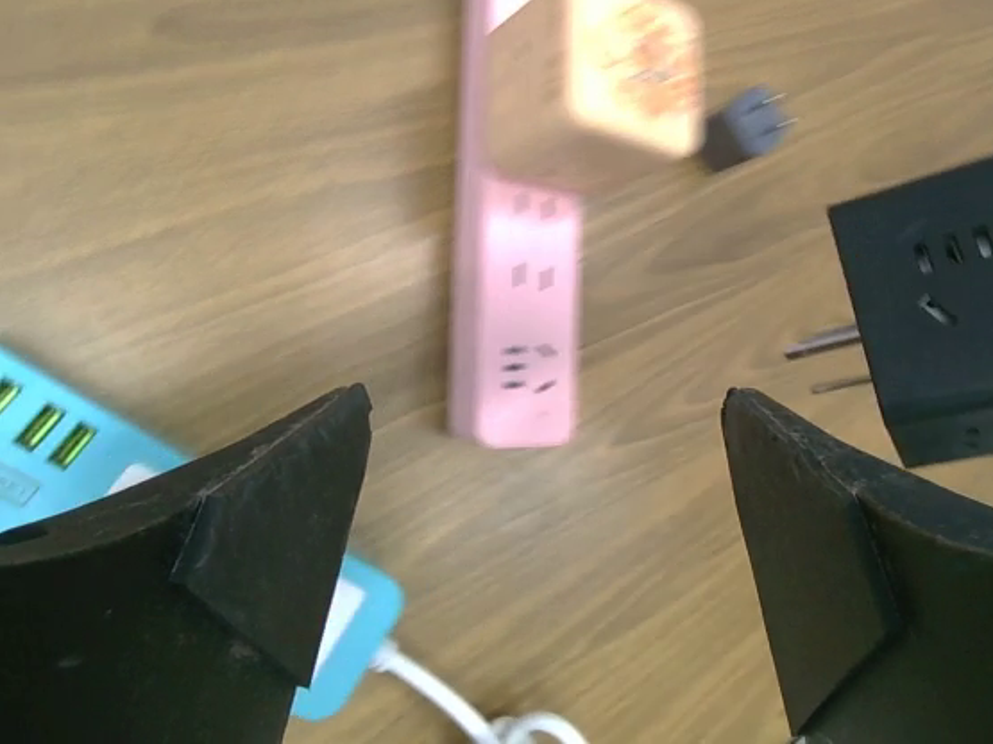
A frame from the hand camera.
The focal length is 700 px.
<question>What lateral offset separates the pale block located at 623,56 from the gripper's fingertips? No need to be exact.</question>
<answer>Right by 2 centimeters</answer>
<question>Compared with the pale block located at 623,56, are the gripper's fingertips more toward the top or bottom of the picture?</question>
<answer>Bottom</answer>
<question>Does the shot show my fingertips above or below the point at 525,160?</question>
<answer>Below</answer>
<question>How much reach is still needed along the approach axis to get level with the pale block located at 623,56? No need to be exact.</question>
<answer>About 13 centimeters</answer>
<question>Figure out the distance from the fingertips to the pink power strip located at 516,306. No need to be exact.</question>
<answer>About 12 centimeters</answer>
